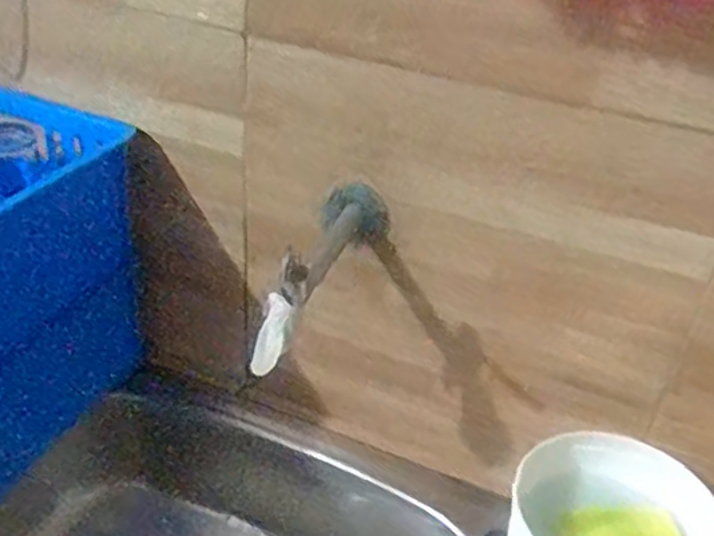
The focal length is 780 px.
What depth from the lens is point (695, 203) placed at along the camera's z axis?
0.58m

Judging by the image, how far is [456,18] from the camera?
58.3 cm

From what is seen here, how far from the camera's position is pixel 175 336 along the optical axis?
84.3 centimetres

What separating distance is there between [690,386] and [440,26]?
14.17 inches

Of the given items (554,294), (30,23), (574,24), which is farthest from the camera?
(30,23)

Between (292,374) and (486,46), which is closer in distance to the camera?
(486,46)

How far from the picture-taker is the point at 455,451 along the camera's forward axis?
0.80 m

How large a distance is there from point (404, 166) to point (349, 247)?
9.6 centimetres

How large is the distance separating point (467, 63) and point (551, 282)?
19.0 cm

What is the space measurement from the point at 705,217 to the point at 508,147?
15.2 centimetres

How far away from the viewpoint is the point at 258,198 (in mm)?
750

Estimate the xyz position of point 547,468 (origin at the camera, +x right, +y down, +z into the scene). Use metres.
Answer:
(0.176, 0.186, 0.720)

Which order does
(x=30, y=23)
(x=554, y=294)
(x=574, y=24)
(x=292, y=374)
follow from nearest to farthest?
(x=574, y=24), (x=554, y=294), (x=30, y=23), (x=292, y=374)

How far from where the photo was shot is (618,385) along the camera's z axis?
2.233ft

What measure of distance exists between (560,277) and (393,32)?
0.24 meters

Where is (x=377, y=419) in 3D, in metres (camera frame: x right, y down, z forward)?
(0.022, 0.162, 0.827)

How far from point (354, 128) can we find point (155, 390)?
381 millimetres

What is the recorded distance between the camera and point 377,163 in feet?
2.17

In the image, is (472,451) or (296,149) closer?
(296,149)

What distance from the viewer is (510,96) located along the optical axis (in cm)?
59.5

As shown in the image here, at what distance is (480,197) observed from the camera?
63.7 centimetres

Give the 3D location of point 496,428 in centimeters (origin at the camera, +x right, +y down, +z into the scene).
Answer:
(13.7, 15.8, 76.2)

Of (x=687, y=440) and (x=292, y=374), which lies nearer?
(x=687, y=440)
